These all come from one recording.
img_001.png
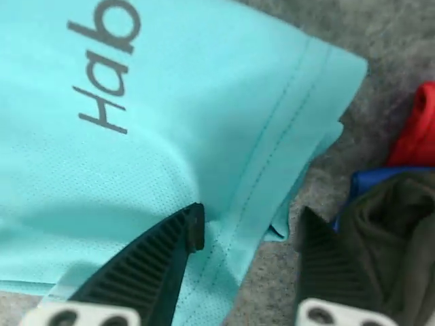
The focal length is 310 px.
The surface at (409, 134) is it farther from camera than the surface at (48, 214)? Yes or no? no
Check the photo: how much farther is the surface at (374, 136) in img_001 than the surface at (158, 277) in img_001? Behind the surface at (158, 277) in img_001, at a greater camera distance, sits the surface at (374, 136) in img_001, by 4.1cm.
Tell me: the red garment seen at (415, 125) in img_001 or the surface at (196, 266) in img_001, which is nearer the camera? Of the red garment seen at (415, 125) in img_001 and the surface at (196, 266) in img_001, nearest the camera position is the red garment seen at (415, 125) in img_001.
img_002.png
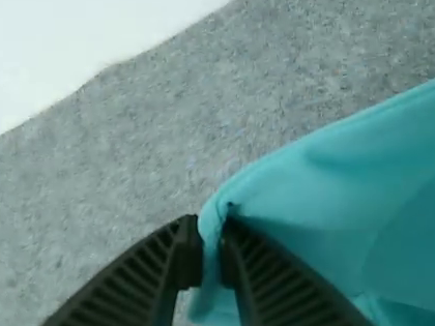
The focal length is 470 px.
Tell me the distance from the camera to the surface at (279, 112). The camera is separated from the surface at (279, 112) by 27.0cm.
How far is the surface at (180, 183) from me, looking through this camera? The z-distance from the camera to the surface at (180, 183) is 27.9cm.
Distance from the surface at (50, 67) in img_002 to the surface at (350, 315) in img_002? From the surface at (350, 315) in img_002 to the surface at (50, 67) in img_002 it is 30.4cm.
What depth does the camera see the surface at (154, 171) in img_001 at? The depth of the surface at (154, 171) in img_001 is 13.3cm.
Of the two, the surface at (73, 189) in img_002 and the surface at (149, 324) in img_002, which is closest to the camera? Weighing the surface at (73, 189) in img_002 against the surface at (149, 324) in img_002 for camera distance, the nearer is the surface at (149, 324) in img_002.
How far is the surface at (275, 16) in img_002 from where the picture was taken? The surface at (275, 16) in img_002 has a depth from the camera of 30.1cm.
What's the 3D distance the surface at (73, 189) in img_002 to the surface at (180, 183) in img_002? A string stretched from the surface at (73, 189) in img_002 to the surface at (180, 183) in img_002 would measure 8.2cm.
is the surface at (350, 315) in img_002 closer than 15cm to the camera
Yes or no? yes
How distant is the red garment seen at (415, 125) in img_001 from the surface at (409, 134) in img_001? Between the surface at (409, 134) in img_001 and the red garment seen at (415, 125) in img_001, the distance is 0.5cm.
